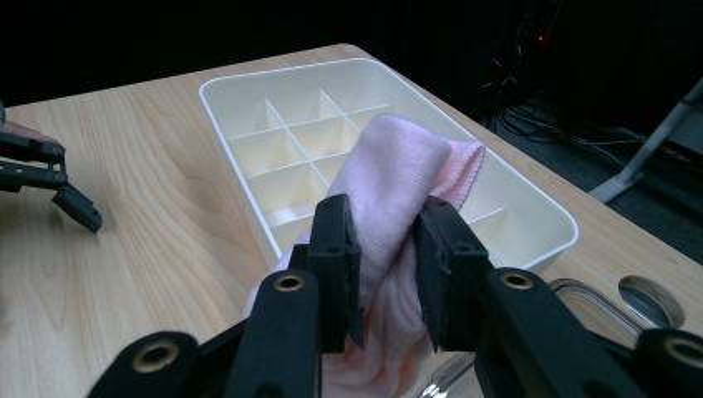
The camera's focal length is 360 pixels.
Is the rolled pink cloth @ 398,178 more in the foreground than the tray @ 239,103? Yes
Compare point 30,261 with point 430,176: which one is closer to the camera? point 430,176
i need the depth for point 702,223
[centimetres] 145.9
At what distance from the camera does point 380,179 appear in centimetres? 9.7
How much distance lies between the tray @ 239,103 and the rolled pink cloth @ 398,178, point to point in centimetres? 31.2
